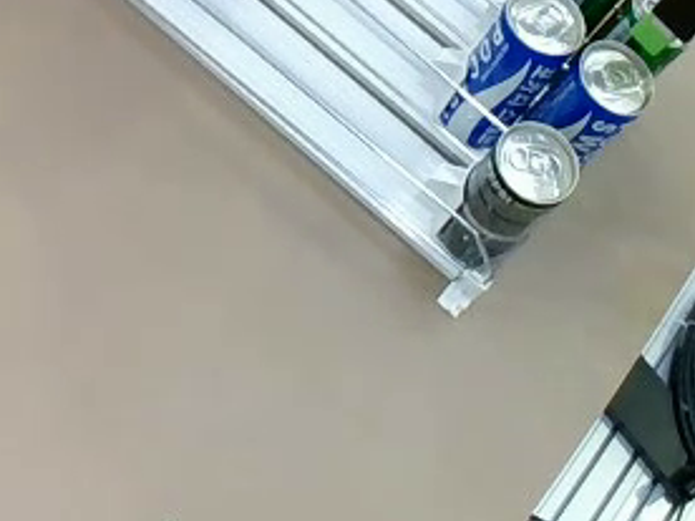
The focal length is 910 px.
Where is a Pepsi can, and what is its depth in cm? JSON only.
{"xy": [537, 31], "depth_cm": 52.8}
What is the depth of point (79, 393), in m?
0.526
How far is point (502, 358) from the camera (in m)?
0.610
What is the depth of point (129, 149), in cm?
58.3
